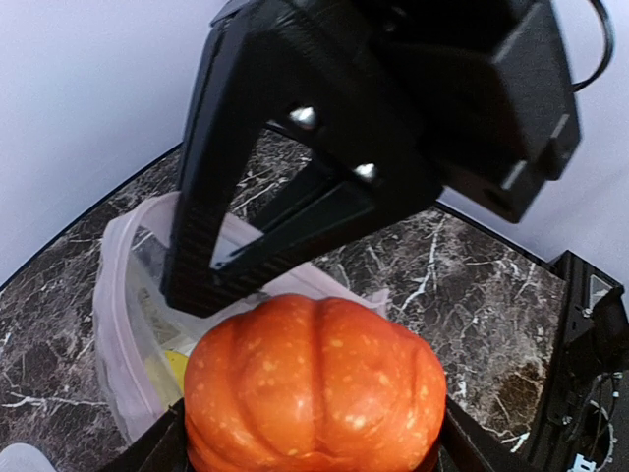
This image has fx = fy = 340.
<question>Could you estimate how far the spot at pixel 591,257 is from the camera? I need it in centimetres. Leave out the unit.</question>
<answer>45.3</answer>
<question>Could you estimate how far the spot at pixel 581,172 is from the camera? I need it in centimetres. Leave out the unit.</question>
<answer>39.4</answer>
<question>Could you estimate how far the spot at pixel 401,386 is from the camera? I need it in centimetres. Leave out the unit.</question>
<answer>6.8</answer>
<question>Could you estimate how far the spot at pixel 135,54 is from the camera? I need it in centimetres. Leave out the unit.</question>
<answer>44.2</answer>
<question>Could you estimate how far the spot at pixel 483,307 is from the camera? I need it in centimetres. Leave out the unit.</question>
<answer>40.5</answer>
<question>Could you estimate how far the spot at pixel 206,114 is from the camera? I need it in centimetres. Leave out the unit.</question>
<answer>6.3</answer>
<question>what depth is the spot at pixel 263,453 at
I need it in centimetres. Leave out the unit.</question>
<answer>6.3</answer>
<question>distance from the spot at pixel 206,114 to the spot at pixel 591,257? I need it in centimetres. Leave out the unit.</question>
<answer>66.1</answer>
